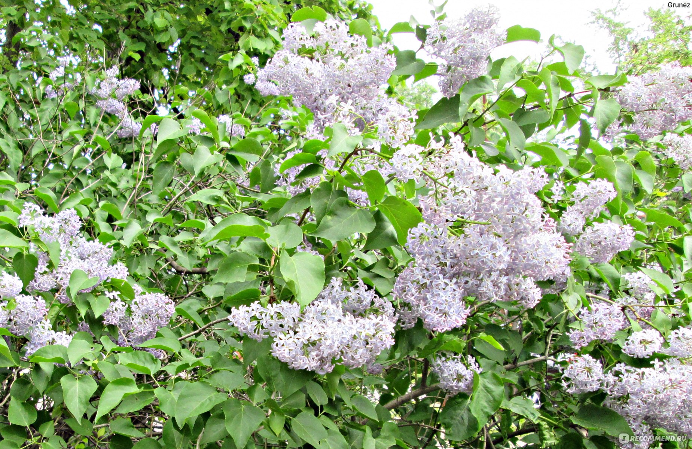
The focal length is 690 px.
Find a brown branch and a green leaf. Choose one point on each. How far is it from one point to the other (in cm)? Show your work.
Brown branch: at (203, 329), depth ≈ 93.7 cm
Green leaf: at (601, 420), depth ≈ 94.4 cm
Gap in the image plane ≈ 55.7 cm
Depth gap = 94.4 - 93.7 = 0.7 cm
Straight-line distance = √(gap in the image plane² + depth gap²) = √(55.7² + 0.7²) = 55.7 cm
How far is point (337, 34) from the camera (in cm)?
92.8
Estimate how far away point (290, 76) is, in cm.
93.7
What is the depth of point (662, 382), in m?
0.873
